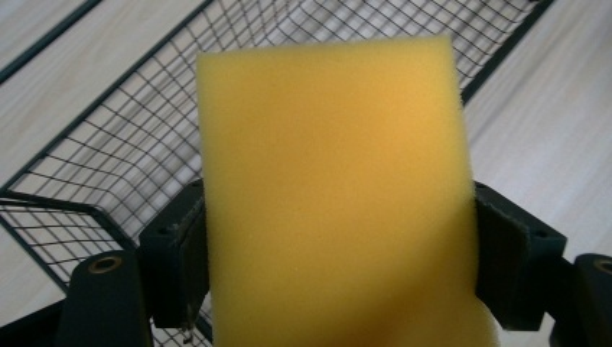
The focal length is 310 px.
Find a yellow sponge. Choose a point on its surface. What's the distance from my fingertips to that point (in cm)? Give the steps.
Where the fingertips would meet: at (332, 194), depth ≈ 11.4 cm
Yellow sponge: at (335, 195), depth ≈ 7.8 cm
Forward = object depth - fingertip depth = 7.8 - 11.4 = -3.6 cm
Right of the fingertips ≈ -0.2 cm
Down from the fingertips ≈ -0.2 cm
Total distance = √(forward² + right² + down²) = √((-3.6)² + (-0.2)² + (-0.2)²) = 3.6 cm
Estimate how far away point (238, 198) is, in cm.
7.8
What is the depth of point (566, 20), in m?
0.252
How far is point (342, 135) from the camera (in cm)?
7.9
